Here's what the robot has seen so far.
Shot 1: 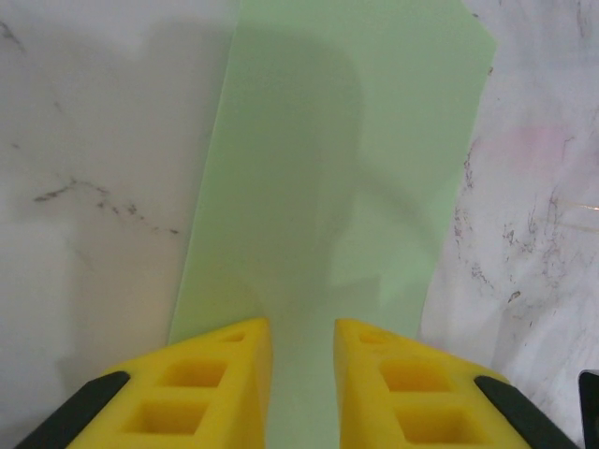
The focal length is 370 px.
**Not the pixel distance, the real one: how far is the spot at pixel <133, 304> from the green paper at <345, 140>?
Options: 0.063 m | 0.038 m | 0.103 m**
0.063 m

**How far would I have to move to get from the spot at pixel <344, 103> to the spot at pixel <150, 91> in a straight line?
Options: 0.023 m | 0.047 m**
0.047 m

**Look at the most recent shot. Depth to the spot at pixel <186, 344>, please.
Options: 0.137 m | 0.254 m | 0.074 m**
0.074 m

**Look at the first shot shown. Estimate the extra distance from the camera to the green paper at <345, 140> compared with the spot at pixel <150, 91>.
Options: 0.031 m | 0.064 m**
0.031 m

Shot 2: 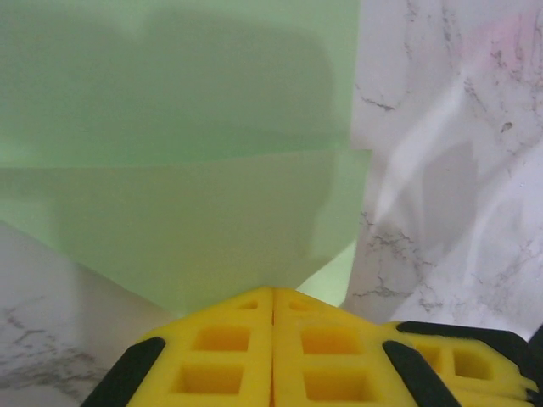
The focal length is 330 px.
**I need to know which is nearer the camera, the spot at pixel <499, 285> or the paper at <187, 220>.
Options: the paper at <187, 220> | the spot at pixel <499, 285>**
the paper at <187, 220>

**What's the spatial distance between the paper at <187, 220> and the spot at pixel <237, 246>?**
0.016 m

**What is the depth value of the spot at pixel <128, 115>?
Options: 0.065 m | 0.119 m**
0.065 m

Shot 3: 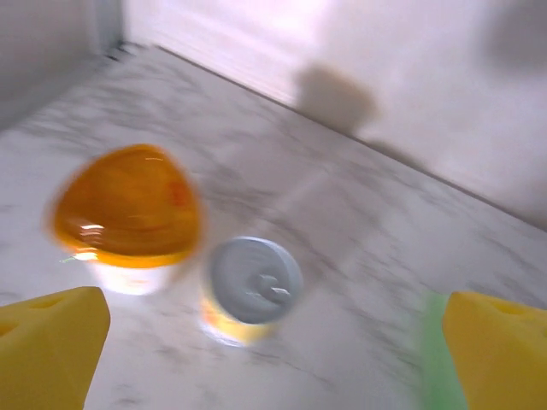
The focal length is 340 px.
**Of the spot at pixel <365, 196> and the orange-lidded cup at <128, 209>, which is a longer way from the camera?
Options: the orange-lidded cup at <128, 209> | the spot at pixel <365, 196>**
the spot at pixel <365, 196>

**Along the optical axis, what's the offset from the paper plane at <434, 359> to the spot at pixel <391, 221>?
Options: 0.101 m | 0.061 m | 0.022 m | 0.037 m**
0.101 m

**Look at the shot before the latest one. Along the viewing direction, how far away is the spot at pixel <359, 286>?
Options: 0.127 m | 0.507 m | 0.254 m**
0.127 m

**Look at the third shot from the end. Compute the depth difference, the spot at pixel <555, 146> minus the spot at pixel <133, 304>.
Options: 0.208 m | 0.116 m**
0.116 m

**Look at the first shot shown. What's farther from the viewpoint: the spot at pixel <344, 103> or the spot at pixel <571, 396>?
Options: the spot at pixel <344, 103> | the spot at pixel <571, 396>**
the spot at pixel <571, 396>

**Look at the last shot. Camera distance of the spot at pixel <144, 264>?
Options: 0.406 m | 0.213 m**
0.213 m

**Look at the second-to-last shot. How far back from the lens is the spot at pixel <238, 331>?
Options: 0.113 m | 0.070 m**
0.070 m

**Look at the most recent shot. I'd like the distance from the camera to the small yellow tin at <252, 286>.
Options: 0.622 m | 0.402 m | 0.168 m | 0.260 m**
0.260 m

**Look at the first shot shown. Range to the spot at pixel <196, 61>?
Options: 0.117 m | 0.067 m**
0.067 m

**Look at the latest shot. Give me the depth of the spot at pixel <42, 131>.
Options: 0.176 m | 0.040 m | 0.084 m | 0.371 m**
0.371 m

